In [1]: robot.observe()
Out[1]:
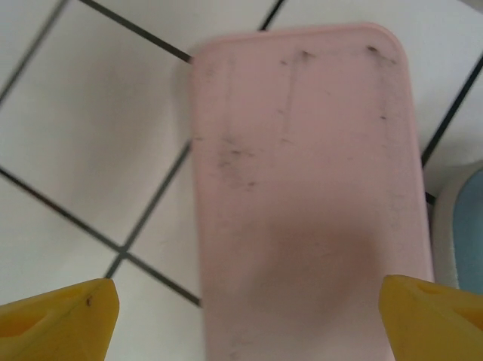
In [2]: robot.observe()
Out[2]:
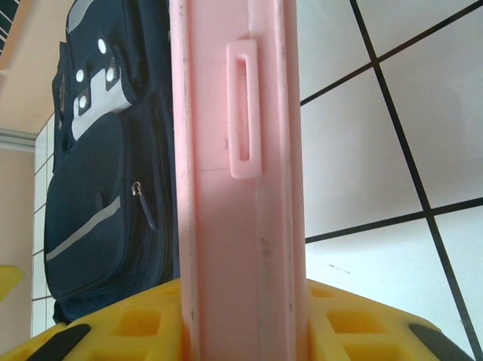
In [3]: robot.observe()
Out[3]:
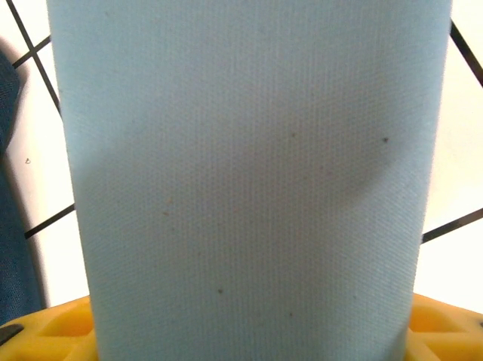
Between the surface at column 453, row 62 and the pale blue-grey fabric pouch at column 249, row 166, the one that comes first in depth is the pale blue-grey fabric pouch at column 249, row 166.
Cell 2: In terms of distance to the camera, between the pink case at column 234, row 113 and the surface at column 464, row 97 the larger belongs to the surface at column 464, row 97.
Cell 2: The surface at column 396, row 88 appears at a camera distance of 0.18 meters.
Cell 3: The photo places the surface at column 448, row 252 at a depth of 0.14 meters.
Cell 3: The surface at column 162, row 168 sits 0.05 meters from the camera.
